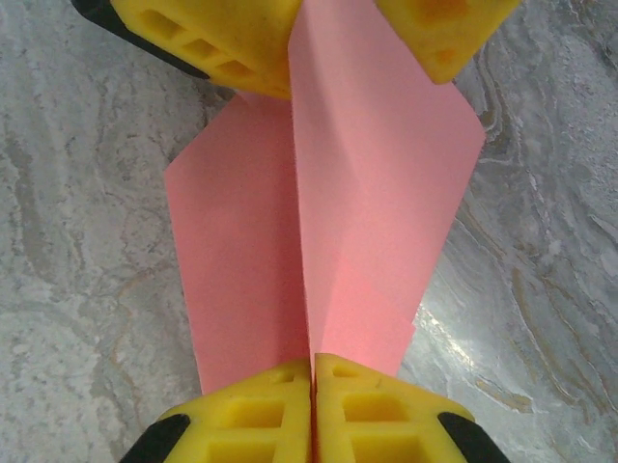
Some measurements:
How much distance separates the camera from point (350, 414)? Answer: about 2.8 in
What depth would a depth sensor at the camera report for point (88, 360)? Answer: about 3.9 in
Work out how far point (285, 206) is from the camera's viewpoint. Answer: about 5.0 in
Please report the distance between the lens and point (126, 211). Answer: about 4.6 in
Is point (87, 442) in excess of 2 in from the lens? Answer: yep
